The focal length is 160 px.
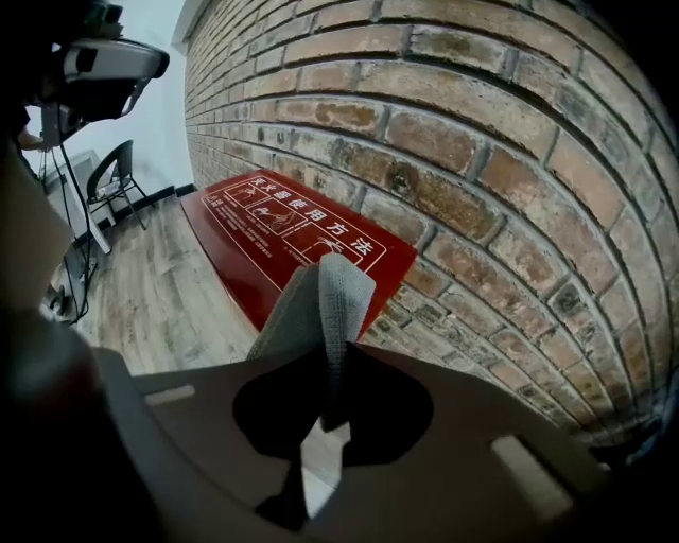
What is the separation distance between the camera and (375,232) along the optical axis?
205 mm

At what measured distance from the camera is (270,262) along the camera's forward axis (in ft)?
0.48

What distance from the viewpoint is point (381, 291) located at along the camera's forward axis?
0.15 metres

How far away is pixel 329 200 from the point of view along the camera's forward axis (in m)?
0.24

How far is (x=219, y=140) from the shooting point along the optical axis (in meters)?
0.45

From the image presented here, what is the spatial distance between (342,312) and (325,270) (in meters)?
0.03

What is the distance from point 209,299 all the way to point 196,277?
0.17 meters

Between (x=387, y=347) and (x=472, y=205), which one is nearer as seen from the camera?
(x=472, y=205)

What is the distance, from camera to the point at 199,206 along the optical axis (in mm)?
193

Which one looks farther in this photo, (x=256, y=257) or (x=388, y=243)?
(x=388, y=243)

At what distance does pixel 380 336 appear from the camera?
0.39 m

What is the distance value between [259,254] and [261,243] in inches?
0.62

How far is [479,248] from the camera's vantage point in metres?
0.16

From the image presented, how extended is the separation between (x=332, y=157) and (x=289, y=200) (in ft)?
0.33

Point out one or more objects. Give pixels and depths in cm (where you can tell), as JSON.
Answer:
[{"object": "brick wall", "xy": [509, 160]}, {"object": "grey cloth", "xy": [332, 298], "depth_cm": 9.7}]

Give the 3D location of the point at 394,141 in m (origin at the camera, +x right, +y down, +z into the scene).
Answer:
(0.067, -0.157, 0.164)

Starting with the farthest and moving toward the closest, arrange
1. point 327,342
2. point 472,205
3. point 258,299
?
1. point 472,205
2. point 258,299
3. point 327,342

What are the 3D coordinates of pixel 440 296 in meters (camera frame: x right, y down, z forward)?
(0.159, 0.047, 0.226)
